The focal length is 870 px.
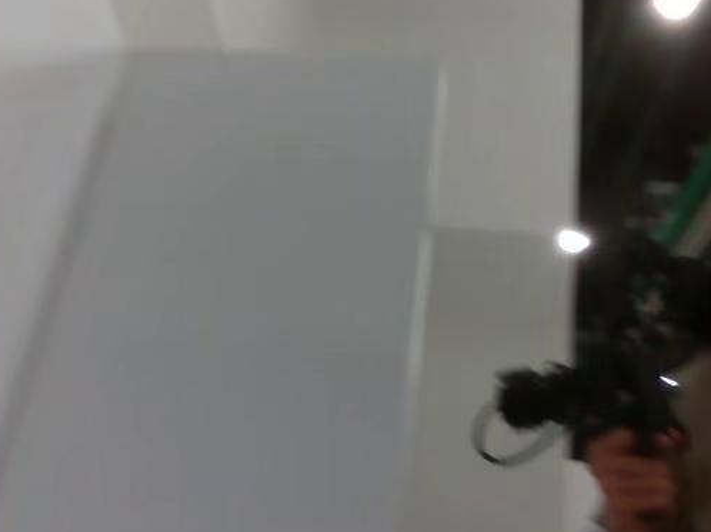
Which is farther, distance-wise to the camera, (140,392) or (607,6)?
(607,6)

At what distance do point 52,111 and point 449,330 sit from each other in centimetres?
121.7

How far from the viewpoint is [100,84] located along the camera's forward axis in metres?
0.984

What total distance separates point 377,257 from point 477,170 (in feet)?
4.199

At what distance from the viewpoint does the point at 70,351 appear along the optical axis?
2.766 ft

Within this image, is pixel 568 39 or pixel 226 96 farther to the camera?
pixel 568 39

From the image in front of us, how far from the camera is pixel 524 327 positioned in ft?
6.326

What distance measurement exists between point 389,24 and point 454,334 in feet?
3.034

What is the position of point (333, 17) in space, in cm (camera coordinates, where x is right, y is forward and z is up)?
(-6.0, 238.9, 67.4)

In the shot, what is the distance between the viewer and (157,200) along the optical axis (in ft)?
3.083

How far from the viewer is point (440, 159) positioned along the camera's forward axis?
215.2 centimetres

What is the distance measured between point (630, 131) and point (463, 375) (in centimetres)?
292.1

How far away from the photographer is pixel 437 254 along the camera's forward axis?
6.642 ft

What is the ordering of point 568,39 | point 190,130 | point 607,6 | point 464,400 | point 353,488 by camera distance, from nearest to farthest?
1. point 353,488
2. point 190,130
3. point 464,400
4. point 568,39
5. point 607,6

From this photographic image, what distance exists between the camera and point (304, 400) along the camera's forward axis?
0.817m

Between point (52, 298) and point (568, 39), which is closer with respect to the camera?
point (52, 298)

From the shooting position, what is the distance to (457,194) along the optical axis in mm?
2101

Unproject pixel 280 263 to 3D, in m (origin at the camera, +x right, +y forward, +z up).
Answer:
(-0.077, 0.897, 0.003)

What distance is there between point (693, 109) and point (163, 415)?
3865 millimetres

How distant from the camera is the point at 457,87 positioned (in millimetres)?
2255

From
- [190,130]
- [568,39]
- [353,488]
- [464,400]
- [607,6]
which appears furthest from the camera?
[607,6]

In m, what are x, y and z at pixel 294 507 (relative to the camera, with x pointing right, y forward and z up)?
(-0.054, 0.767, -0.215)

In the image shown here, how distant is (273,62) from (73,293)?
37.1cm
